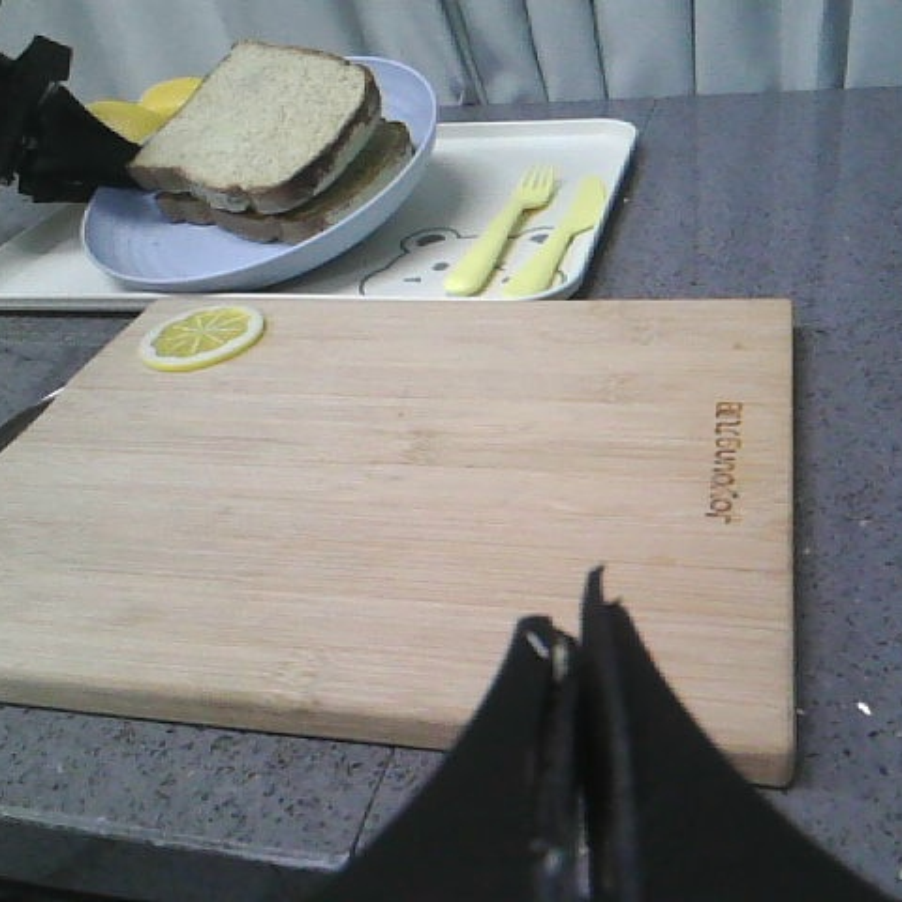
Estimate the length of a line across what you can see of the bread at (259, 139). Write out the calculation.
Real span ≈ 11.7 cm
Edges: (203, 202), (335, 57)
Apparent span = √((335 - 203)² + (202 - 57)²) = 196 px
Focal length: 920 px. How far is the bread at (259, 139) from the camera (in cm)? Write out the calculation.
Distance = focal length × real span / apparent span = 920 × 11.7 / 196 = 54.9 cm
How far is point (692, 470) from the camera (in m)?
0.337
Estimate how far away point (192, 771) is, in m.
0.277
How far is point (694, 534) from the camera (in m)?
0.310
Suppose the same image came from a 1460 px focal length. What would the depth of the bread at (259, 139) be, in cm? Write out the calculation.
Distance = focal length × real span / apparent span = 1460 × 11.7 / 196 = 87.2 cm
